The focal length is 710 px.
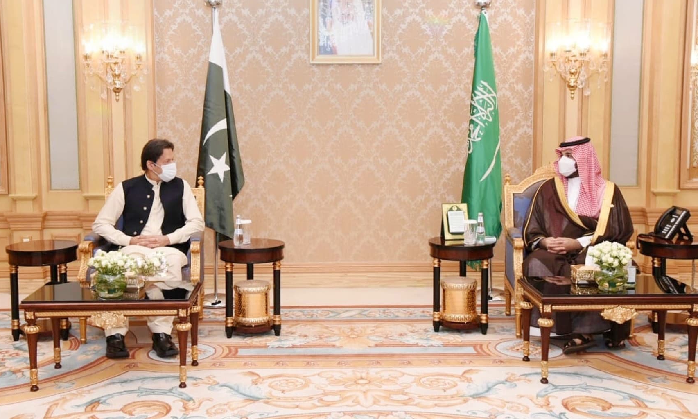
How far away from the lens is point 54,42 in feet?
22.3

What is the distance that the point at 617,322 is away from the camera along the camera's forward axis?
451cm

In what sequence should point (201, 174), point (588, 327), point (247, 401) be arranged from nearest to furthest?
point (247, 401)
point (588, 327)
point (201, 174)

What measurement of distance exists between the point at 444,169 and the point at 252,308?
9.27 feet

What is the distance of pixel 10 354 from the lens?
4750mm

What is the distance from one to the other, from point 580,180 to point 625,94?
208 centimetres

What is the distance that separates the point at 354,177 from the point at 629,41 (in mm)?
2964

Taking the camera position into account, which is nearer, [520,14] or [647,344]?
[647,344]

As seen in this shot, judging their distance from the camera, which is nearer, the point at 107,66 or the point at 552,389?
the point at 552,389

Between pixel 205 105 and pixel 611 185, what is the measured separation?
11.4ft

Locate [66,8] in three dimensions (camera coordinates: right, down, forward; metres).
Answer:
(-2.71, -1.93, 6.76)

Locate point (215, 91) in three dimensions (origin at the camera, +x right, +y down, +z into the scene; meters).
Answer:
(-1.19, -1.05, 6.30)

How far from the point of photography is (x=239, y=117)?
7.00 m

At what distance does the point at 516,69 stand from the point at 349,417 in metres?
4.48

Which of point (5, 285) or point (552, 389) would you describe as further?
point (5, 285)

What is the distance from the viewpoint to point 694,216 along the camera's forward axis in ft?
23.0

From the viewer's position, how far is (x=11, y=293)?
514 centimetres

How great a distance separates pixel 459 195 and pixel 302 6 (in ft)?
7.99

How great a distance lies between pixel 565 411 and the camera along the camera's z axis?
12.3 feet

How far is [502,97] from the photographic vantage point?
7.04m

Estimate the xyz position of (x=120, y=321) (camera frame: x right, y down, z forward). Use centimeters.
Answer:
(-129, 63, 398)

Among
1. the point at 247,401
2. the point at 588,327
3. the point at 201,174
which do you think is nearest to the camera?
the point at 247,401

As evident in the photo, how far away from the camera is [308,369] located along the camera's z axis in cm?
442
